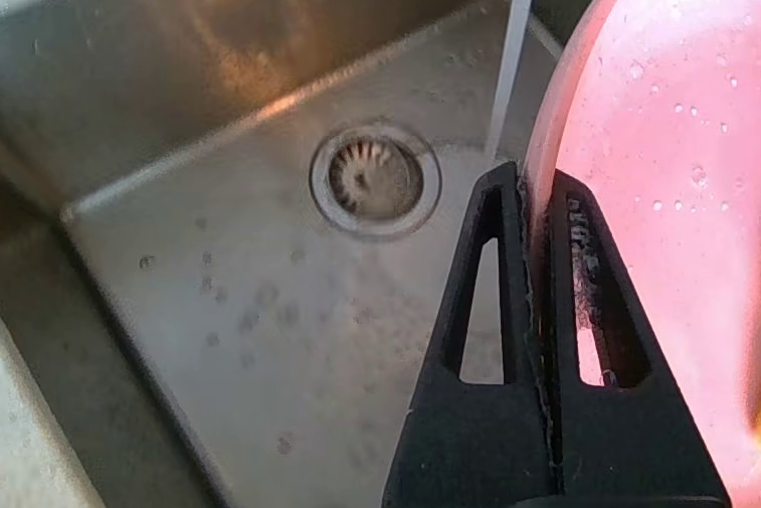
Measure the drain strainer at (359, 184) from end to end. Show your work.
True size ≈ 11.6 cm
Endpoints: (313, 196), (438, 165)
Apparent size = √((438 − 313)² + (196 − 165)²) = 129 px
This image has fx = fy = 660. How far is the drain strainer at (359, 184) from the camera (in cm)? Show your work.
Depth = focal length × true size / apparent size = 660 × 11.6 / 129 = 59.3 cm
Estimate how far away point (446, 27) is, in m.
0.667
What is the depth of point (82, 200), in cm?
53.9
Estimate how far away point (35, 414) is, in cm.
28.4
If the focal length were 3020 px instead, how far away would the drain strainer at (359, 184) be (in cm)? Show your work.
Depth = focal length × true size / apparent size = 3020 × 11.6 / 129 = 271.6 cm
